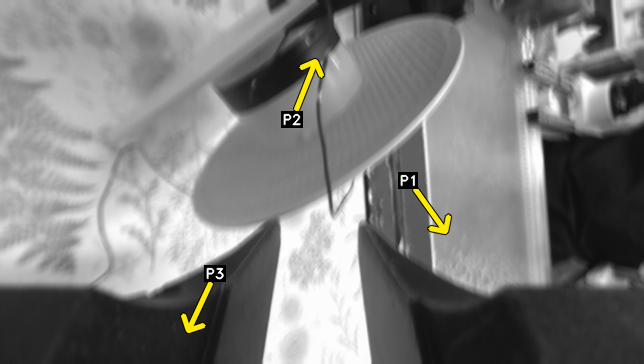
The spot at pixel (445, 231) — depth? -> 20in
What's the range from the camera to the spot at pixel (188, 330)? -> 2in
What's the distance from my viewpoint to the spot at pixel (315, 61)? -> 7in
